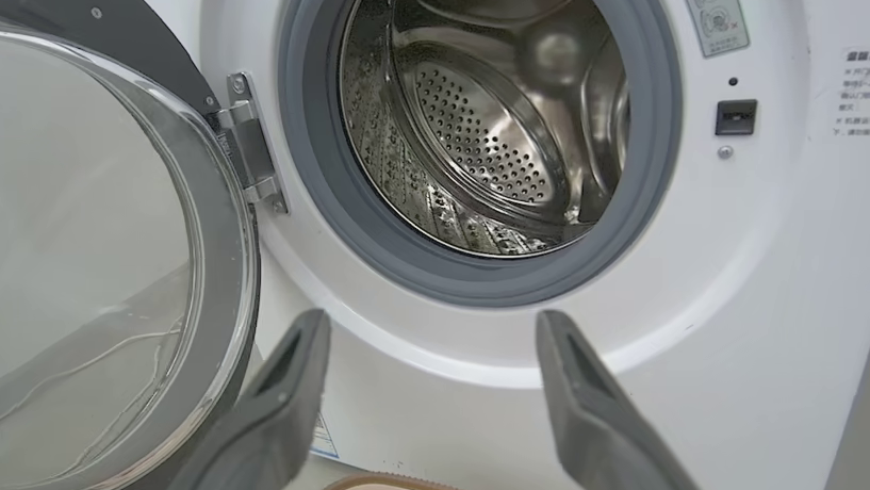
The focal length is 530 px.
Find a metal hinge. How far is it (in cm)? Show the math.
Pixel: (239, 129)
Edges: (226, 86), (260, 200)
Apparent size = √((260 - 226)² + (200 - 86)²) = 119 px
Physical size ≈ 11.3 cm
Distance from the camera = focal length · physical size / apparent size = 530 · 11.3 / 119 = 50.3 cm
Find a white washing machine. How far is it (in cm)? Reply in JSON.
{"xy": [773, 20], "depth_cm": 29.7}
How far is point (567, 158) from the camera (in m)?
0.787
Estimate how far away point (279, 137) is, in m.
0.515
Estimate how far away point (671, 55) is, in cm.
33.4
